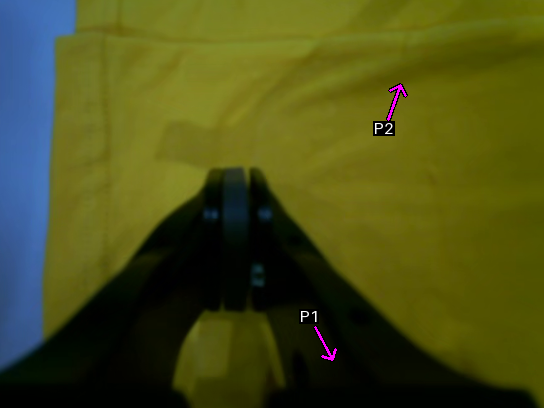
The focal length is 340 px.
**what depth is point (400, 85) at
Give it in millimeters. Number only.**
155

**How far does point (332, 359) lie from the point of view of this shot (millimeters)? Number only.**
64

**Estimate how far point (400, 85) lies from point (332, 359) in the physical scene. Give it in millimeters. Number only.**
129

